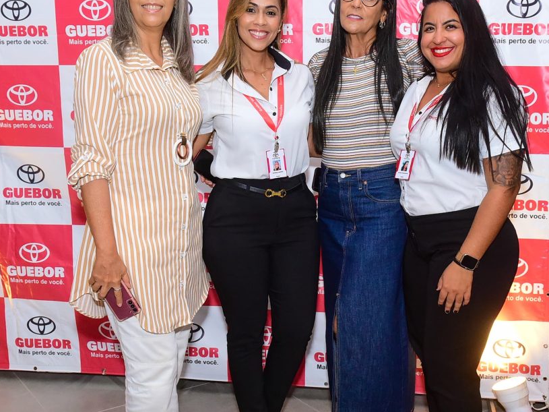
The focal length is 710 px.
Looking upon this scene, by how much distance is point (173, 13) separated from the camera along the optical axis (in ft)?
7.51

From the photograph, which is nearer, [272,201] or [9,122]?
[272,201]

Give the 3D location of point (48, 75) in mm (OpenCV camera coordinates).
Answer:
(-1002, -574, 3188)

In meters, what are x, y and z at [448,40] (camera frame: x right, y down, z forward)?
(0.50, -0.48, 2.08)

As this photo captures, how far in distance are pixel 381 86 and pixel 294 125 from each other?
31 cm

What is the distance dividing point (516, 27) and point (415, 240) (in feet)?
4.03

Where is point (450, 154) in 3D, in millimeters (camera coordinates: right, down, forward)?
(504, -146, 2041)

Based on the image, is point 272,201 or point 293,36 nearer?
point 272,201

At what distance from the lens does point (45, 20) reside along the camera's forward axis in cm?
315

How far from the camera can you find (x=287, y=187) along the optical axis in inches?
91.3

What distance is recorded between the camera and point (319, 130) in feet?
7.70

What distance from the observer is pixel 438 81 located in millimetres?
2186

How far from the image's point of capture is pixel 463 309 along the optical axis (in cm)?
209

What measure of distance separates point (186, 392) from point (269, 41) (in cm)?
173

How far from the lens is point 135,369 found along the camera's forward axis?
2.20 m

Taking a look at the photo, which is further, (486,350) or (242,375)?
(486,350)

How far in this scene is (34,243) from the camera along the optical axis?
3324 mm

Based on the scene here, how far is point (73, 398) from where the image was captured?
3206 millimetres

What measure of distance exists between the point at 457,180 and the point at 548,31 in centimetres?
118

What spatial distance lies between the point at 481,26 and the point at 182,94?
90cm

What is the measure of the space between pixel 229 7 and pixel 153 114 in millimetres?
477
